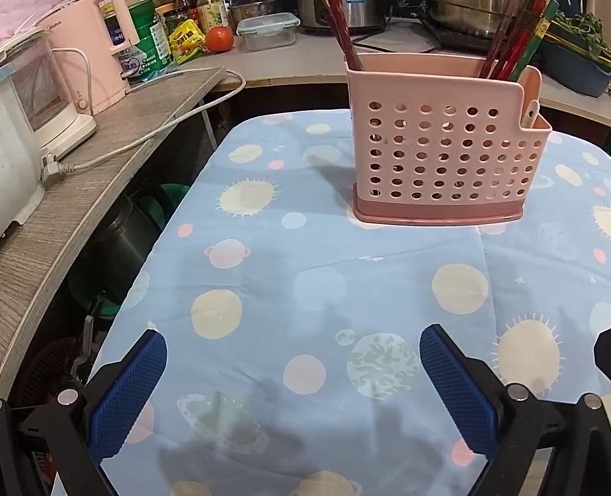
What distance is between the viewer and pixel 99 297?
1.401 ft

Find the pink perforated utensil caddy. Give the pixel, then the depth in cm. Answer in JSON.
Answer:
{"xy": [444, 147], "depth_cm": 22.1}

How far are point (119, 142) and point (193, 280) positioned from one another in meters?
0.235

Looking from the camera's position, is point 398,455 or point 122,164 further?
point 122,164

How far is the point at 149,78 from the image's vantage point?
1.866 ft

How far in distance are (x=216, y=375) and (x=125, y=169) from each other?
0.801 ft

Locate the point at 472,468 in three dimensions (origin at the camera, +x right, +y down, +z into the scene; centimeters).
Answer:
(11.2, 14.6, 14.4)

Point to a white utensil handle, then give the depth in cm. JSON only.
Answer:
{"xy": [531, 112], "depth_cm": 21.7}

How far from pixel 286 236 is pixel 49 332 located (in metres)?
0.532

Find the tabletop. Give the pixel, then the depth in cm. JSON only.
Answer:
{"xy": [290, 294], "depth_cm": 25.3}

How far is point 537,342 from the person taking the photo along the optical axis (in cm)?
18.8

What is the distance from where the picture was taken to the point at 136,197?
1.605ft

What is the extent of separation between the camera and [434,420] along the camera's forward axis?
17.3 centimetres

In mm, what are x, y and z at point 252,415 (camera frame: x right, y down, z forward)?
(-35, 116, 191)

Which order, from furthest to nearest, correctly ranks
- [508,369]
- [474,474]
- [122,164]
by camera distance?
[122,164] > [508,369] > [474,474]

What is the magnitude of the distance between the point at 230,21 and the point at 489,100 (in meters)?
0.920

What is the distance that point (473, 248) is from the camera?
0.256 m

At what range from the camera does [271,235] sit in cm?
29.7

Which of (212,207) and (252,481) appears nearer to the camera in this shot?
(252,481)

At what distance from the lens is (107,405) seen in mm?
61
